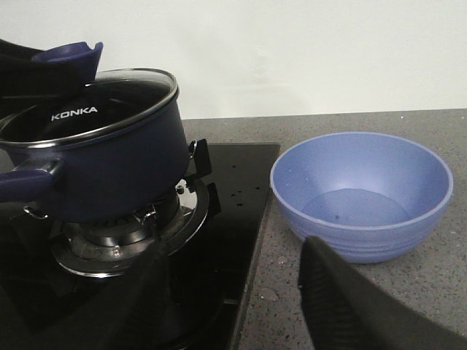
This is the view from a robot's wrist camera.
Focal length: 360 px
- lateral/vertical alignment correction for the lid
Give it in metres.
= 0.144 left, 0.003 up
- State whether the pot @ <95, 154> appears left or right of the gripper.
= left
- Is the light blue bowl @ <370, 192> left or right of the gripper, and by how much? Give it in metres.
= 0.144 right
- How far should the end effector advance along its axis to be level with the light blue bowl? Give it in metres.
= 0.244
- Along the line the hand is pointing, how far ahead of the fingertips does the pot @ <95, 154> lie? Give it in metres.
= 0.168
